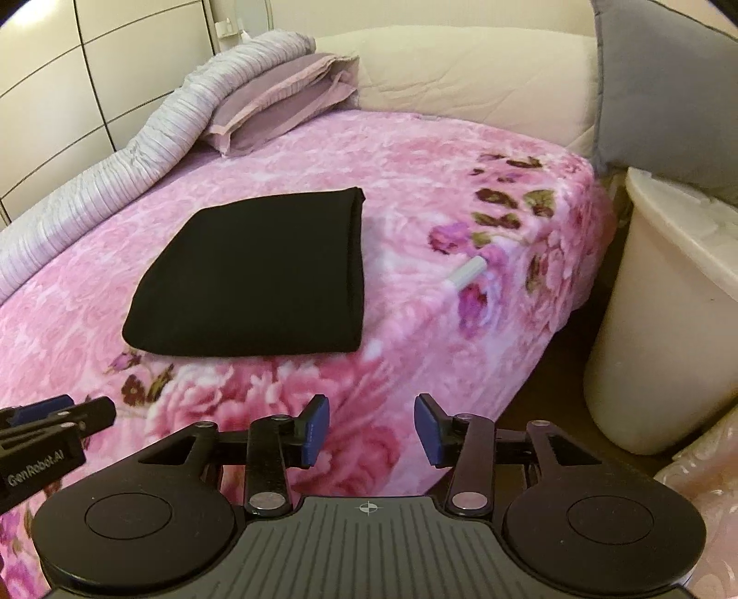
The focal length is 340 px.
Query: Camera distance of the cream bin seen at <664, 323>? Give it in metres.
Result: About 0.40m
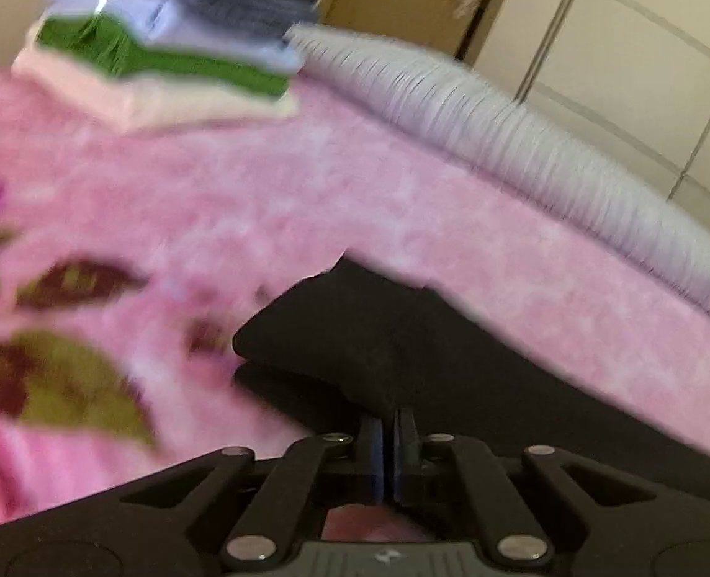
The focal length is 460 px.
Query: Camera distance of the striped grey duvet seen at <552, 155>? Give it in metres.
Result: About 0.74m
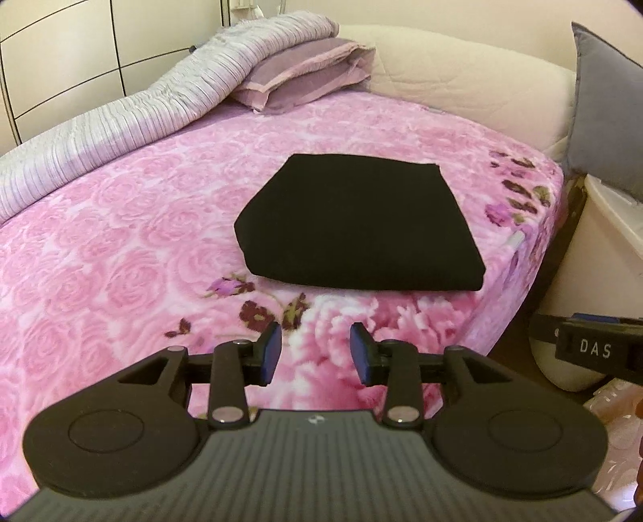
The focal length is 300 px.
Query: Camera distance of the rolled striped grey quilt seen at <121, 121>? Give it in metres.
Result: About 0.63m
